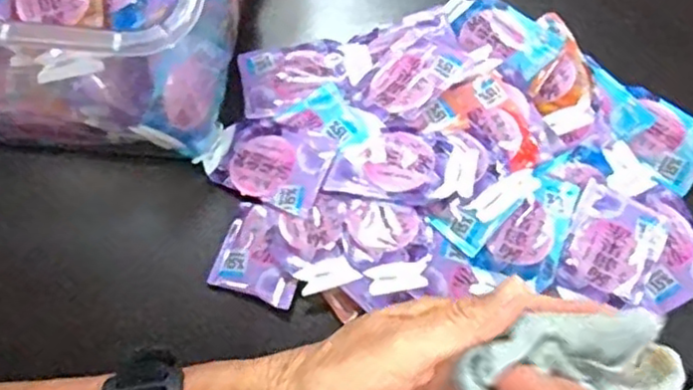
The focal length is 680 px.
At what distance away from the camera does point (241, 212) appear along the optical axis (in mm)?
379

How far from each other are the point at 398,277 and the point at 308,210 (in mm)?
62

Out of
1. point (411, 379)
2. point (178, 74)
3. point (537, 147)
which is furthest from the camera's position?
point (537, 147)

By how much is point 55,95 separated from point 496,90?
0.794ft

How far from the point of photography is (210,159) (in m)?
0.40

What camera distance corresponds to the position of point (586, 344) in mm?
301

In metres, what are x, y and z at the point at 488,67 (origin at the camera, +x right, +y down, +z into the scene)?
(0.083, -0.075, 0.400)

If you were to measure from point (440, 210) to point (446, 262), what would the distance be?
2.9 centimetres

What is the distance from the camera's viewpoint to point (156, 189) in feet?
1.28

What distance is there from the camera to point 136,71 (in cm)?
35.0

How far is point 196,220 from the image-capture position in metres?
0.38

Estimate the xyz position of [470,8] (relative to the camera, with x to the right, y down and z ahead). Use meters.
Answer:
(0.076, -0.115, 0.421)

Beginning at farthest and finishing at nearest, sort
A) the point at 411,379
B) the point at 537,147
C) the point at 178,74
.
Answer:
the point at 537,147 → the point at 178,74 → the point at 411,379

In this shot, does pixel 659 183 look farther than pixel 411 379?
Yes

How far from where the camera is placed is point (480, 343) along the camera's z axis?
0.29 m

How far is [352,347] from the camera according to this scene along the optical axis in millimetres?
288

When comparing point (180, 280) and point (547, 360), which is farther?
point (180, 280)

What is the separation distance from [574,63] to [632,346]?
0.569 feet

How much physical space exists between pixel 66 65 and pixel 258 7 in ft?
0.48

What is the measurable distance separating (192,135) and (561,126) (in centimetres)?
20.8

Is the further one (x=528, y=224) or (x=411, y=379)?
(x=528, y=224)

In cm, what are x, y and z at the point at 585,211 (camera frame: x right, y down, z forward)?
(12.9, 0.9, 36.8)

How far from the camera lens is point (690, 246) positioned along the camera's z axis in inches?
14.32
